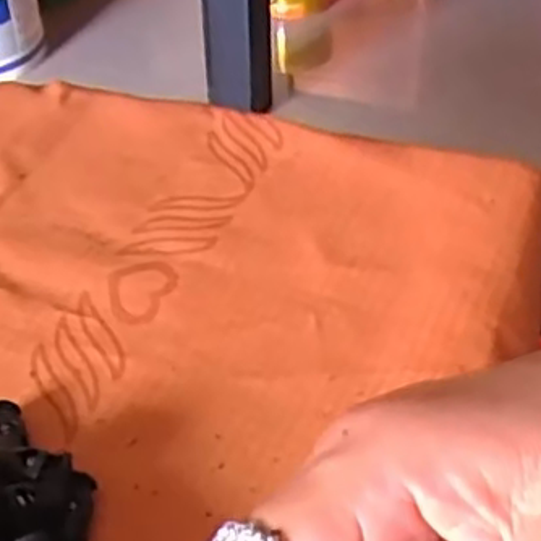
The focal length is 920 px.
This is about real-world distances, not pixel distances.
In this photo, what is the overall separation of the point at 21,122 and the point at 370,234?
196 millimetres

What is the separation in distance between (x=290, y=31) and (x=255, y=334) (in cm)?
137.4

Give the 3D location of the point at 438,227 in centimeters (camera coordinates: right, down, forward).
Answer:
(7.1, -1.7, 40.6)

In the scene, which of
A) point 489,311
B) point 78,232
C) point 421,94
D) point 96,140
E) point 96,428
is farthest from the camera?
point 421,94

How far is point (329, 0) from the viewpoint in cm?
170.1

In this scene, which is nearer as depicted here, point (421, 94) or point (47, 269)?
point (47, 269)

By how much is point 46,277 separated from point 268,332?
0.101 meters

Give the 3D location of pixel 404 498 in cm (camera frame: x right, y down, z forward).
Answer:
(2.5, 4.2, 17.1)

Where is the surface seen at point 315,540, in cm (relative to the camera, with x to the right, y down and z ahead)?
(0.8, 5.0, 16.7)

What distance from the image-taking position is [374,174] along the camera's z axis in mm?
438

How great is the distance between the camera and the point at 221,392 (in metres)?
0.337

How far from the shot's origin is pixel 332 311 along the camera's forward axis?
1.215 feet

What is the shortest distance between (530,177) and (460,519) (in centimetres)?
28.4

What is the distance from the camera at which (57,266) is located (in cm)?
39.4

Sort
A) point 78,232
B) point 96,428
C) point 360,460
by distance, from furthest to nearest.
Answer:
1. point 78,232
2. point 96,428
3. point 360,460

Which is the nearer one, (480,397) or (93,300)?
(480,397)

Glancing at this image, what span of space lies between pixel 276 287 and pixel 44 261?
0.103m

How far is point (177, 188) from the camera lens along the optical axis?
43.5 centimetres

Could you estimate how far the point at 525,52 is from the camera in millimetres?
1883

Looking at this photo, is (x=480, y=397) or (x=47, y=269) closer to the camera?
(x=480, y=397)

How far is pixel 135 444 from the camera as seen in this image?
1.048 feet

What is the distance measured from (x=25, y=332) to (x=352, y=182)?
0.165m

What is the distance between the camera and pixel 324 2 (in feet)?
5.565
